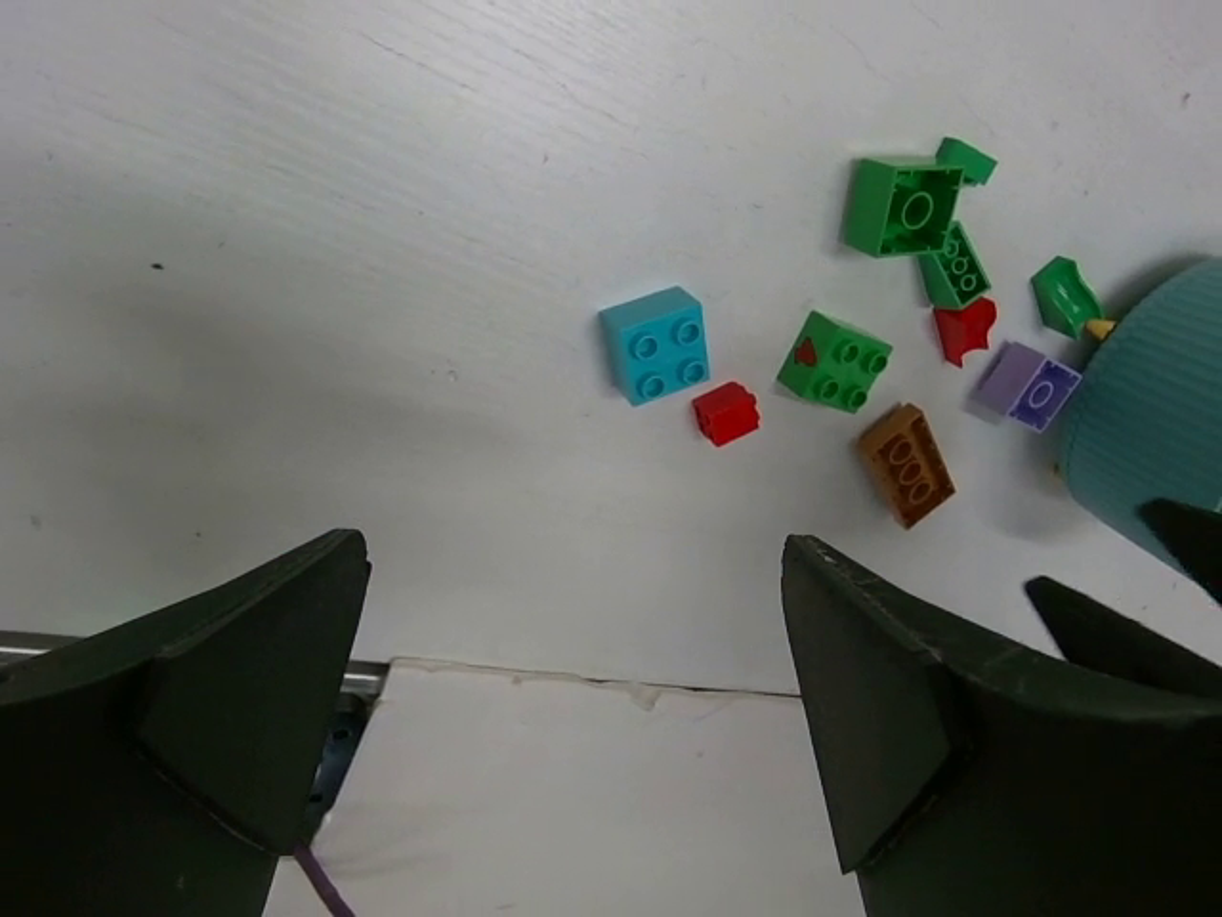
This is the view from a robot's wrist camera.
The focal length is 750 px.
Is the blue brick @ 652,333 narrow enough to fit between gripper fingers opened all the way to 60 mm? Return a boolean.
true
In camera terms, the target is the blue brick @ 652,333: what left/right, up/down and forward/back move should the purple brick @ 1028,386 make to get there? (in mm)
left by 176 mm; up by 10 mm; back by 78 mm
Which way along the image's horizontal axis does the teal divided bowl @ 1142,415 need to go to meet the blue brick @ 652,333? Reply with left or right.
left
